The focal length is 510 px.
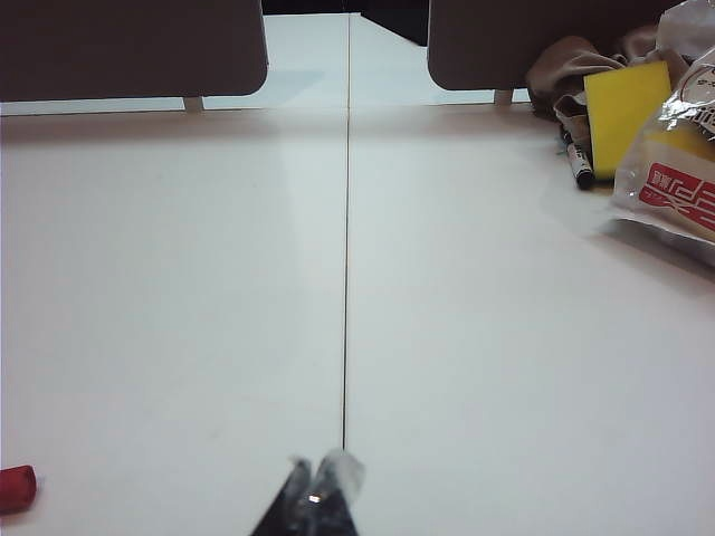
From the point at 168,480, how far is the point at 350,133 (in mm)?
449

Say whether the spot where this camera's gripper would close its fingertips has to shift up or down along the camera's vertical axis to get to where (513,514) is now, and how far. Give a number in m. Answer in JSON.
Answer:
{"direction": "down", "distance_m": 0.069}

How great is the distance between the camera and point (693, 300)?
334mm

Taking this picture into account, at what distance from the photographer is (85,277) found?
36.7 cm

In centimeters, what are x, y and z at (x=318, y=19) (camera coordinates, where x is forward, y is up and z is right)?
(121.6, 58.8, -10.7)

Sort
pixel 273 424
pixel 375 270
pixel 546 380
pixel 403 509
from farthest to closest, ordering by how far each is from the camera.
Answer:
1. pixel 375 270
2. pixel 546 380
3. pixel 273 424
4. pixel 403 509

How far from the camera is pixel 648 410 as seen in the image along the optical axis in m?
0.263

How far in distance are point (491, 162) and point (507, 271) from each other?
19.6cm

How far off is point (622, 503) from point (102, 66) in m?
0.685

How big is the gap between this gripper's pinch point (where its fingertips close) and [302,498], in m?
0.014

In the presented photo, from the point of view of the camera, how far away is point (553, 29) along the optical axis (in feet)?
2.004

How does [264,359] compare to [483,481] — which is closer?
[483,481]

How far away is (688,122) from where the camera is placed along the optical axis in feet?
1.138

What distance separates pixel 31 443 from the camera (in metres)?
0.251

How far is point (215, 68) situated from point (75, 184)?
0.233 meters

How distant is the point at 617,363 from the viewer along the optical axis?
0.290m

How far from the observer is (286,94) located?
0.728m

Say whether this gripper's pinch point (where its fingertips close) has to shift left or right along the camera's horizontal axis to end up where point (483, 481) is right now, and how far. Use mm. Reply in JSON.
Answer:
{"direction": "right", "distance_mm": 63}

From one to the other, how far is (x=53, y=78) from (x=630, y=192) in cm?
65.9

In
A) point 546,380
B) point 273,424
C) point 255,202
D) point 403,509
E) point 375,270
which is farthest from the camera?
point 255,202

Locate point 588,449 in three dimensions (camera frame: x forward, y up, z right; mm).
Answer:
(244, -88, 107)

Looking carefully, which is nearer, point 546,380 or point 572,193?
point 546,380

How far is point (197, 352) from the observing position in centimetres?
30.2

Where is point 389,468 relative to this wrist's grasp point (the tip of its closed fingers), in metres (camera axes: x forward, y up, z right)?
(0.141, -0.057, 0.021)

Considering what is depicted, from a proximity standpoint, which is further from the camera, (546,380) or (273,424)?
(546,380)

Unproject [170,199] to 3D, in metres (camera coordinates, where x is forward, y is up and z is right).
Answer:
(0.465, 0.061, -0.177)

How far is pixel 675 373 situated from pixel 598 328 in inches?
1.84
